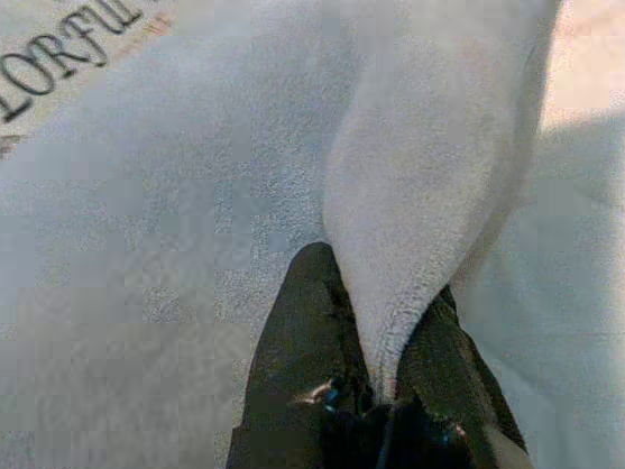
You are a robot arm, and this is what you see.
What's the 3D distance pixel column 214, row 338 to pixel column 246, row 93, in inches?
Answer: 2.4in
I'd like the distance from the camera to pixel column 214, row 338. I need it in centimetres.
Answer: 8.6cm
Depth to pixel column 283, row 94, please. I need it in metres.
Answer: 0.113m
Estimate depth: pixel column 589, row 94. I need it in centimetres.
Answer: 33.5cm
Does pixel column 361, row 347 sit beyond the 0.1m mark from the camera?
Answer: no
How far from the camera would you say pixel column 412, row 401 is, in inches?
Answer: 2.3in
